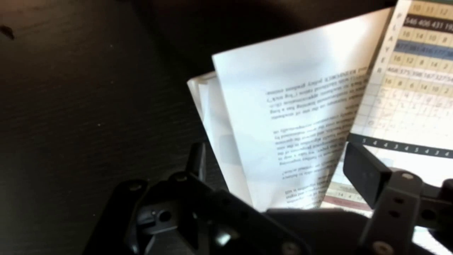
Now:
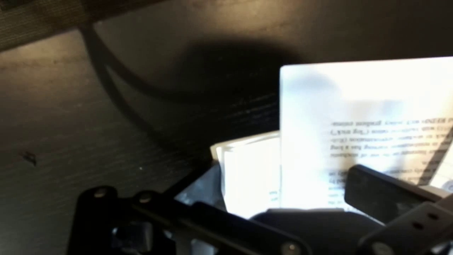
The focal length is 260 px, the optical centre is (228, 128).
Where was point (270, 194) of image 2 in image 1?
[229, 78]
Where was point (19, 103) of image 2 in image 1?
out of view
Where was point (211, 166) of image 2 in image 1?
moved
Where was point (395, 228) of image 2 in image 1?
on the gripper
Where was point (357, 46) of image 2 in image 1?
out of view
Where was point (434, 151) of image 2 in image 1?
[375, 40]
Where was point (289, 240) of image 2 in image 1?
on the gripper
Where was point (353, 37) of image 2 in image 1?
out of view
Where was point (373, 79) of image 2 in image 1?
out of view
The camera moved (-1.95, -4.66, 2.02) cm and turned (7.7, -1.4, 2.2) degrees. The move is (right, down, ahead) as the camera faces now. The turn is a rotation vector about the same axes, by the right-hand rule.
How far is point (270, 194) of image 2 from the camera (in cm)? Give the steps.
Same point in image 1: (229, 78)
Lens distortion: small
Corrected for the turn = (229, 78) rotated by (-7.7, 1.4, -2.2) degrees = (234, 113)
Shift in y = 113 - 194 = -81 px
Pixels from centre = 113 - 128 = -15 px
Depth = (focal length * move down - pixels from centre * move ahead) / shift = (260 * (-4.66) - (-15) * 2.02) / (-81) = (-1211.6 - (-30.3)) / (-81) = -1181.3 / (-81) = 14.6 cm
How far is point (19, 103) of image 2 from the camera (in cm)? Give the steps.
Same point in image 1: out of view, so can't triangulate
Depth by eye ≈ 13.4 cm
